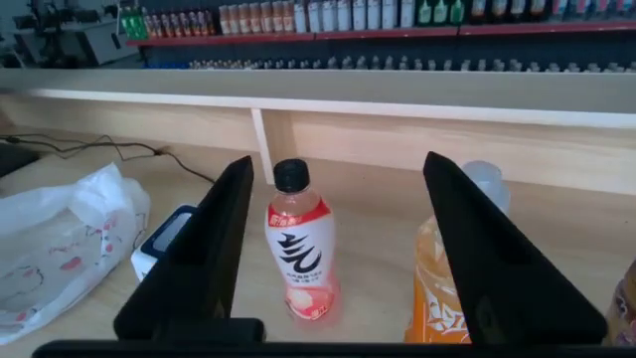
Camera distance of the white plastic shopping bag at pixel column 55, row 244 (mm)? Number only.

524

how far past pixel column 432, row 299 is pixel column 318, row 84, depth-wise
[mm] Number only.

281

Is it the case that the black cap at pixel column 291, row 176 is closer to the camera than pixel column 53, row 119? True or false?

True

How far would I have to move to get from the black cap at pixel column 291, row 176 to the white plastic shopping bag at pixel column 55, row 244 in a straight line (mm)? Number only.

492

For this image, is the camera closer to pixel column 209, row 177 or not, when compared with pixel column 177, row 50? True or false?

True

